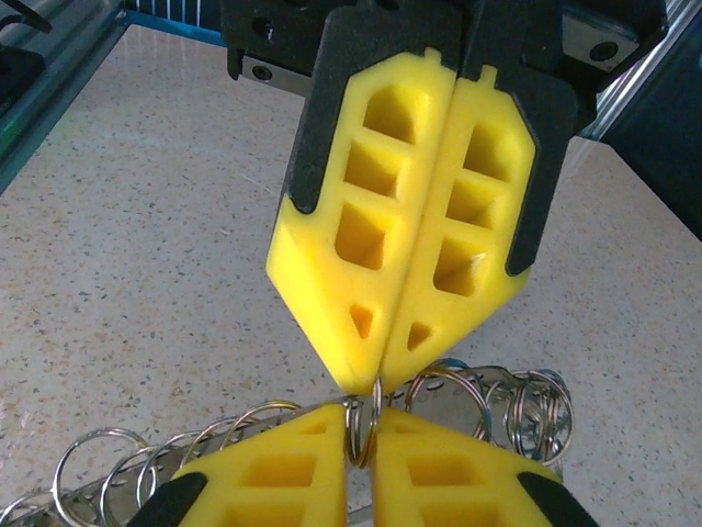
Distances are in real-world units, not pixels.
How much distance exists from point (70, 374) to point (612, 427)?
12.86 inches

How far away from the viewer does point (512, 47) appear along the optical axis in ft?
0.271

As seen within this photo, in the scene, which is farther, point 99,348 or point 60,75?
point 60,75

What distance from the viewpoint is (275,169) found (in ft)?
1.238

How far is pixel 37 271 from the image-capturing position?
24.2 centimetres

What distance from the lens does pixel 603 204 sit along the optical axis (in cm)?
52.5

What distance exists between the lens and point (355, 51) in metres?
0.077

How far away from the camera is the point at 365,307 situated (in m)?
0.078

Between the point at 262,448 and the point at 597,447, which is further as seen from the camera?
the point at 597,447

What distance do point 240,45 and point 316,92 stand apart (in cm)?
5.1

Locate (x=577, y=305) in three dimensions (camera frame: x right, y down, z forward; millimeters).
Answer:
(193, 32, 367)

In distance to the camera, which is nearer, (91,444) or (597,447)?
(91,444)

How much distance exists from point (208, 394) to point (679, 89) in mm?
739

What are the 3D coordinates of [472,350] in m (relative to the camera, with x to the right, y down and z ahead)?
(0.083, 0.057, 0.296)

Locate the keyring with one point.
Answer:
[362,423]

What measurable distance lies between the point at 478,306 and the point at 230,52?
0.313 feet

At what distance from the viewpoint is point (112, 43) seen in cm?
45.9

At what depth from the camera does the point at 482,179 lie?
0.082 metres
